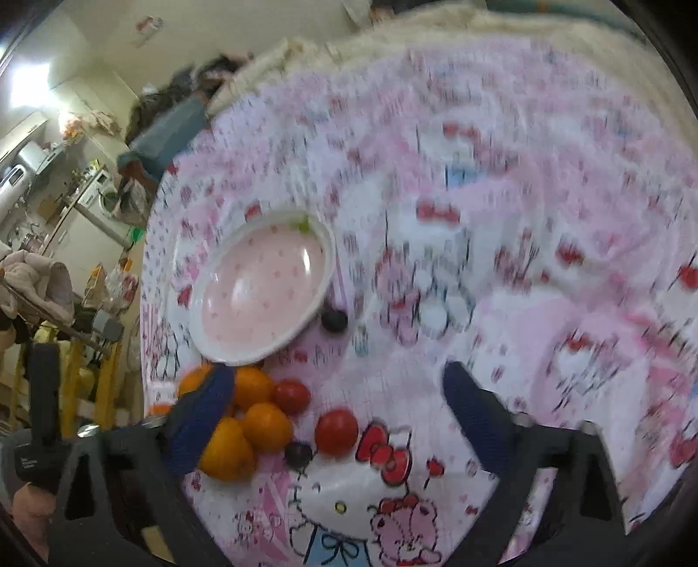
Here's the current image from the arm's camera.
- How far away does the bowl sit from the point where this was shot (cm)? Just the number.
= 29.3
- How far does the dark grape at (334, 319) lie from the point of view of this shot (cm)? Just the number.
= 22.8
